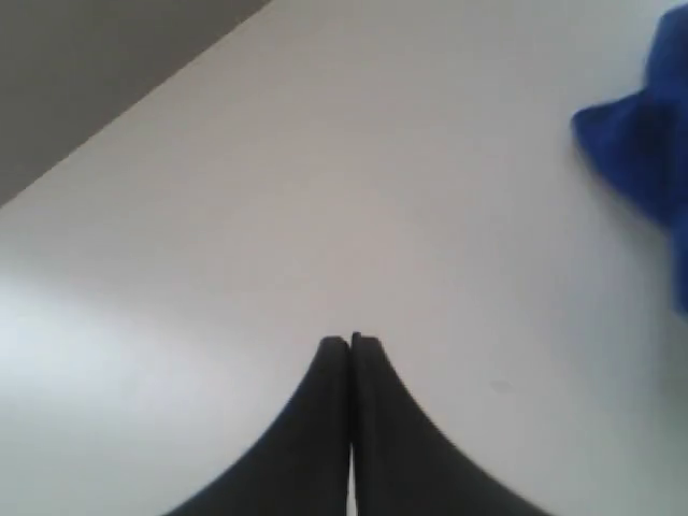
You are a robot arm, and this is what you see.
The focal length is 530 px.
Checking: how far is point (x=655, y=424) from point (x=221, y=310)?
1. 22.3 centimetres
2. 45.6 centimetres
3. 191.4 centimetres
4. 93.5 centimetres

1

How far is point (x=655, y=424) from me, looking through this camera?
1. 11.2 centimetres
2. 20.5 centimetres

2

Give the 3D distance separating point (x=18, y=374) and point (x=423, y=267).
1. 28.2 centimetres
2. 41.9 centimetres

1

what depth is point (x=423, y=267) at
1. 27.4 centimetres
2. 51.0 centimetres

1

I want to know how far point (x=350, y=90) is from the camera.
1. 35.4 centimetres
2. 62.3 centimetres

1

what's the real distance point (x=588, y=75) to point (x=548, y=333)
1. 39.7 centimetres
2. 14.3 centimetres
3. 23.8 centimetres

2

